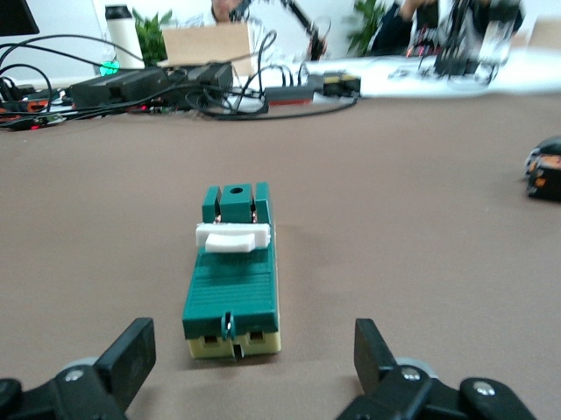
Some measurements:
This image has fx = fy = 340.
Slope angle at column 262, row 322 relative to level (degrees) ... 82°
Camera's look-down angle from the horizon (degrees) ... 30°
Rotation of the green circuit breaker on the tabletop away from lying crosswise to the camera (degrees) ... 87°
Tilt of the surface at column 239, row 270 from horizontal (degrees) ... 3°
